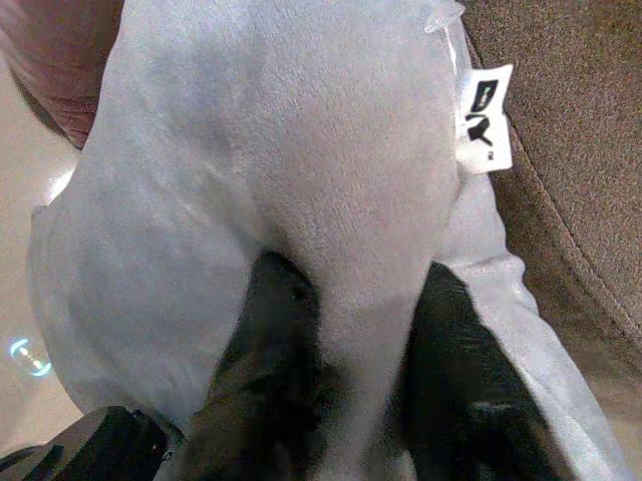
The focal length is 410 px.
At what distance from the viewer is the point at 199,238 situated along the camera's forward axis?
3.68 inches

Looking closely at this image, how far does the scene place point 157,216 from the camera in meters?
0.101

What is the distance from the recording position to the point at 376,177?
0.237 feet

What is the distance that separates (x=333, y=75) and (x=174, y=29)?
39mm

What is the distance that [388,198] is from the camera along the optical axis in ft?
0.239

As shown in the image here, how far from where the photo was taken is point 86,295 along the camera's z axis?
0.426 feet

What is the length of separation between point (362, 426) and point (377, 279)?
2.6 cm

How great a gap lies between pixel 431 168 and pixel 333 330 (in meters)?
0.036

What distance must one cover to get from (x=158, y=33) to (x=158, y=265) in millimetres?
54

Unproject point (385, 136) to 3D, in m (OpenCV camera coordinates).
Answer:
(0.012, -0.018, 0.072)

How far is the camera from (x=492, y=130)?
9.5 centimetres

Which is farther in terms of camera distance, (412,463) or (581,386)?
(581,386)

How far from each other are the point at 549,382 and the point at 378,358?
58 mm

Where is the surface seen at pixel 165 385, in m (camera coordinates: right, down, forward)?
(-0.045, 0.043, 0.118)

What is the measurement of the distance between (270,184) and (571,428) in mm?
87

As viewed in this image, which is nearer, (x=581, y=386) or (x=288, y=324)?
(x=288, y=324)

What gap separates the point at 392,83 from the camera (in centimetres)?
7.2

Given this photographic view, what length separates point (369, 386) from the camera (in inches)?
2.80

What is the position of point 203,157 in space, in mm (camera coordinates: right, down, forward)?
(-26, -18, 89)

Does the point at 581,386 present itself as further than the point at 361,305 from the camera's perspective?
Yes

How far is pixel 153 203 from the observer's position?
0.337 ft
